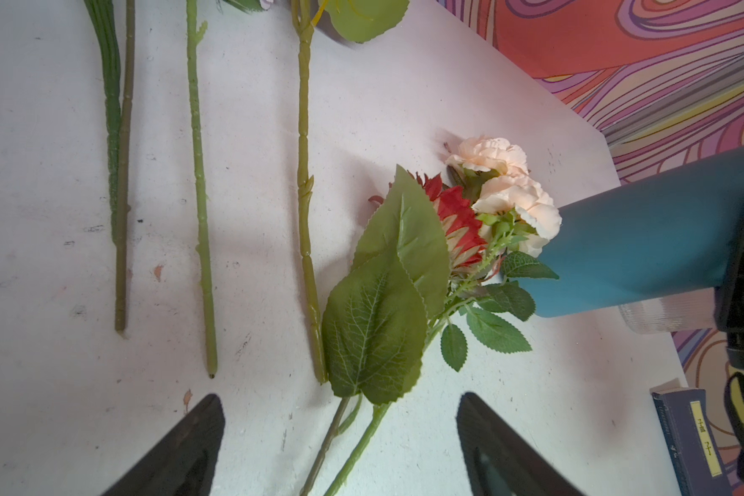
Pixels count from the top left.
If one arm comes in from the left edge of the photo and another from the right, which arm is nearer to the blue vase, left or right? right
Would swinging the camera left bring the blue vase closer to the middle of the image? no
